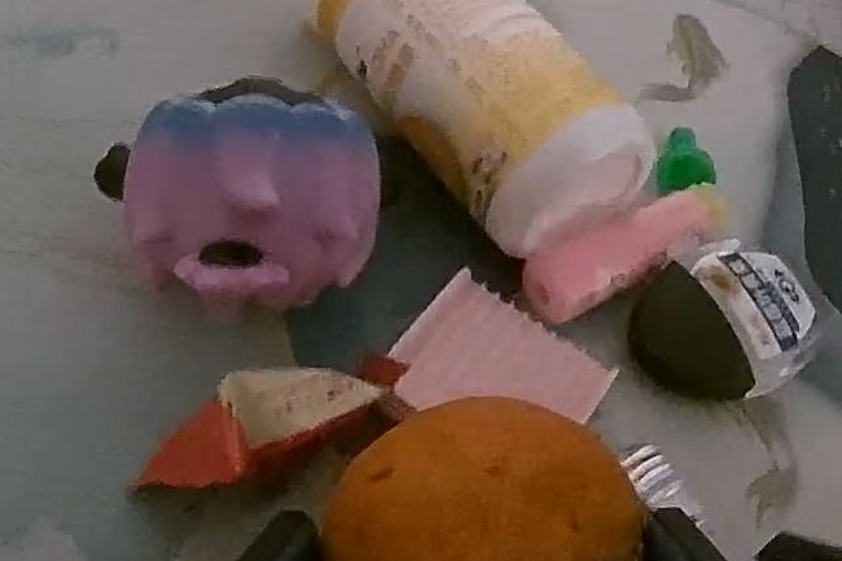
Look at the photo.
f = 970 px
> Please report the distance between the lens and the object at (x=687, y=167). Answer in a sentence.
The object at (x=687, y=167) appears at a camera distance of 25.4 centimeters.
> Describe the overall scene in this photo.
A close view from above shows a jumble of small items on a pale, marbled-looking surface. A large orange-brown rounded object sits at the bottom between dark gripper fingers, with a pink and blue toy-like object, a white and yellow bottle and several smaller colourful items beyond it. The image is somewhat blurry and dimly lit.
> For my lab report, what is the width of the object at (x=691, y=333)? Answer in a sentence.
In reality, the object at (x=691, y=333) is 2.3 centimeters wide.
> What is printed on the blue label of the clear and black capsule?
The label is white with dark print, not blue.
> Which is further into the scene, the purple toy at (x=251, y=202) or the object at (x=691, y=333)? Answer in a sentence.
Between the purple toy at (x=251, y=202) and the object at (x=691, y=333), the object deeper in the scene is the object at (x=691, y=333).
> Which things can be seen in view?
There is a white and yellow bottle, a pink-purple and blue toy-like object, a pink cylinder, a small green item, a black and clear capsule, a ridged pink piece, a red and cream wedge-shaped item, a pronged fork-like item and a rounded orange-brown object.
